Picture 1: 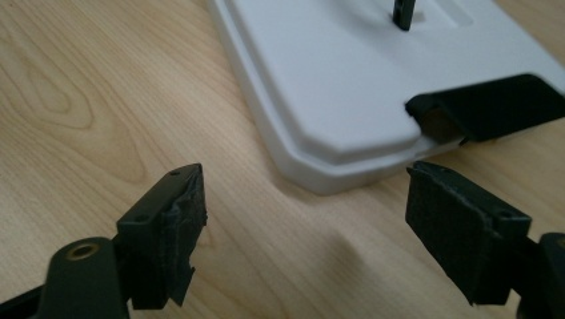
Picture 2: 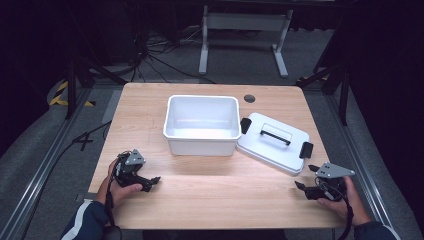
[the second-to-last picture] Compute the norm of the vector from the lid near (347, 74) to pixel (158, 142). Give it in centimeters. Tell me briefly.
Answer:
Close to 9.0 cm.
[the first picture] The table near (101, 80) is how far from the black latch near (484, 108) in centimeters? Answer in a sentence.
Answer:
That's roughly 17.4 cm.
